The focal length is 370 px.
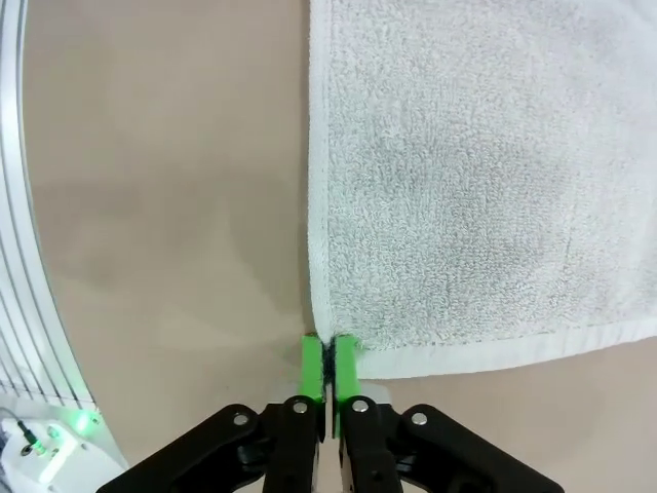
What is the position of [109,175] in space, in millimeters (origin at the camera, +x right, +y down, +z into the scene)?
(-87, -31, 126)

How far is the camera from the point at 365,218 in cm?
13.6

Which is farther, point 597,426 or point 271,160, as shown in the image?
point 597,426

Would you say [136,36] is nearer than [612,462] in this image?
Yes

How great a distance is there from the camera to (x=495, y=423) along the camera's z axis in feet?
0.585

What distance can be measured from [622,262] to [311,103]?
0.543ft

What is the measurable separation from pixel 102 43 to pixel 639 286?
0.278 metres

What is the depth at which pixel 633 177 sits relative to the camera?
0.430ft

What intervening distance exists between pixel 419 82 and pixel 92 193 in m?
0.133

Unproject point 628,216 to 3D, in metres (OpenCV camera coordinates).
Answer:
(0.144, -0.018, 0.138)

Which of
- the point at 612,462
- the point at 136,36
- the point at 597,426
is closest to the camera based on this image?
the point at 136,36

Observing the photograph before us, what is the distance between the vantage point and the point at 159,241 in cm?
13.6

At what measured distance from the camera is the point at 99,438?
13.66 inches

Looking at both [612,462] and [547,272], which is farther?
[612,462]

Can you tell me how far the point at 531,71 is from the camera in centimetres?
11.7

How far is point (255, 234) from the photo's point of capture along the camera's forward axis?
137 mm

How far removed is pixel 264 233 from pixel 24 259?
12.26 inches

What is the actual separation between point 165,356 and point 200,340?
0.022 m

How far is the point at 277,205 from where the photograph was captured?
0.134m

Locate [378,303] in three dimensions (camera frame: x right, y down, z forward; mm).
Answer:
(19, 20, 148)

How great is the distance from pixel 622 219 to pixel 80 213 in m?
0.245

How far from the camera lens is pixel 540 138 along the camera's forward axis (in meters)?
0.126

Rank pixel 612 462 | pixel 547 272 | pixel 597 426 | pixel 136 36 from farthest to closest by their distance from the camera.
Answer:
pixel 612 462 > pixel 597 426 > pixel 547 272 > pixel 136 36
